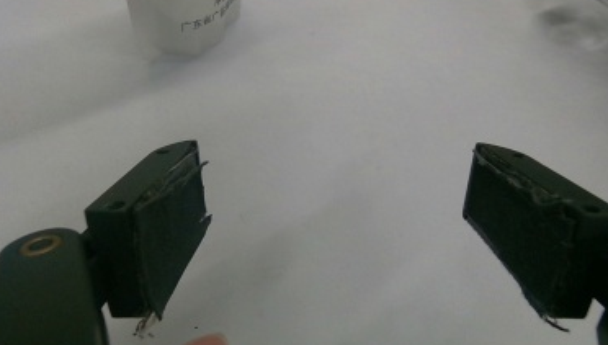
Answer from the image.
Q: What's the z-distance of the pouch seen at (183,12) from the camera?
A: 17.2 cm
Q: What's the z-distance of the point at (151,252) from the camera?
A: 7.4 cm
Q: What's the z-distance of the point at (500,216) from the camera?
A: 8.6 cm
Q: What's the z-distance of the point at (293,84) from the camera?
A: 19.7 cm
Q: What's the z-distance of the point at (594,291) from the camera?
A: 7.0 cm
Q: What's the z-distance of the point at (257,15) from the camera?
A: 22.5 cm
